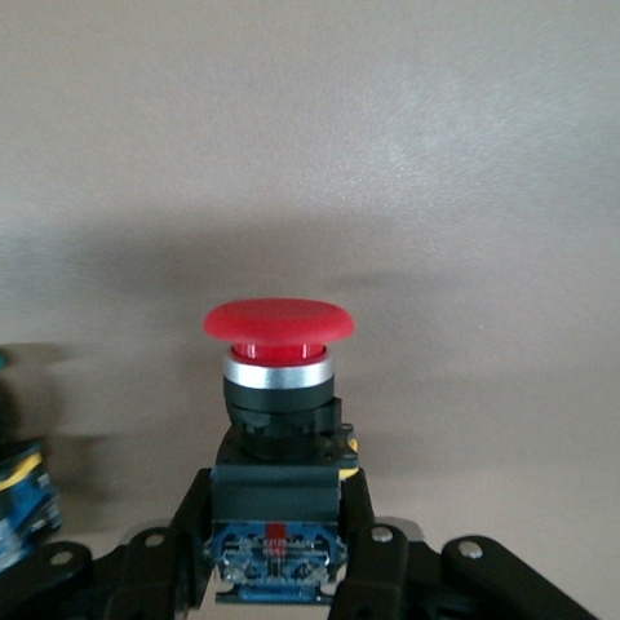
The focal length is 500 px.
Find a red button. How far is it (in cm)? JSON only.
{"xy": [277, 330], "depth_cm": 12.8}
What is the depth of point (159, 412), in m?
0.192
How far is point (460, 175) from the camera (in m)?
0.173
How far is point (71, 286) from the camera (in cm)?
18.1
